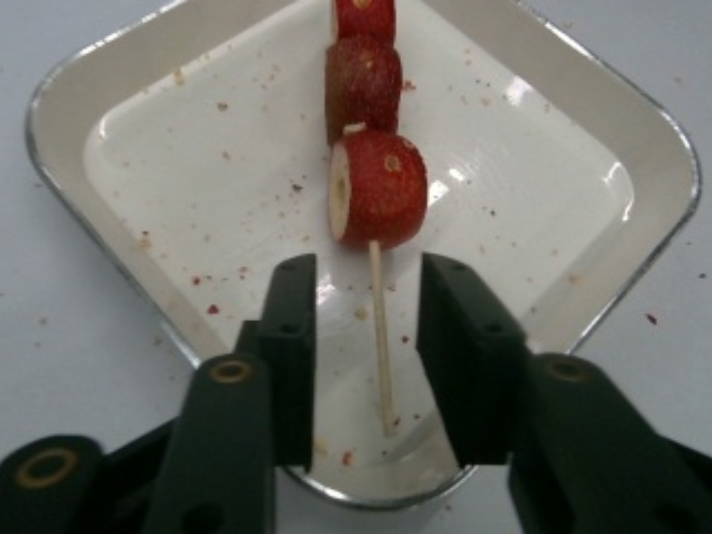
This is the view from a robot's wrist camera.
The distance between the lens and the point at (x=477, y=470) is 12.2 cm.
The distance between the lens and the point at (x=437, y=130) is 15.8 cm.
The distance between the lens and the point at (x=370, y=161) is 10.0 cm.
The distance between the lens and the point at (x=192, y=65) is 15.5 cm.
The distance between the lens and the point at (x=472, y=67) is 17.1 cm.
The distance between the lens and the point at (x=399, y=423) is 12.1 cm.
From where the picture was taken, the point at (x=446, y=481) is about 10.3 cm away.
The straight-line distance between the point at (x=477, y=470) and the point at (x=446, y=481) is 2.4 cm.
